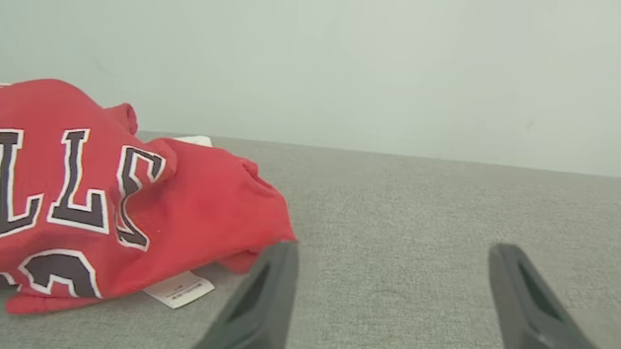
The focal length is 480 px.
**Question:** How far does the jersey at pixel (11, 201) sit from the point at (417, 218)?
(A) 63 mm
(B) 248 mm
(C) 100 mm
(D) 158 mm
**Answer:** (B) 248 mm

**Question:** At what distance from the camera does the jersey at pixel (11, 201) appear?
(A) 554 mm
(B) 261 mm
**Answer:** (B) 261 mm

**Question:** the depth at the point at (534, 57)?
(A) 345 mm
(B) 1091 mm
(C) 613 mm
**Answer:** (C) 613 mm

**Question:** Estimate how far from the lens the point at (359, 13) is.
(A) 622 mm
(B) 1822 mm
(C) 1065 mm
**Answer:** (A) 622 mm

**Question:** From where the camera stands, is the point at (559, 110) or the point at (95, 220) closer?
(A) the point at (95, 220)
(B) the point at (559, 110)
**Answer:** (A) the point at (95, 220)

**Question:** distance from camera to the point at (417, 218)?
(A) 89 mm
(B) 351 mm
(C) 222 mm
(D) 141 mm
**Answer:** (B) 351 mm

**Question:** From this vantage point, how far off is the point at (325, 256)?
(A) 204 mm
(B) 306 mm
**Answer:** (B) 306 mm

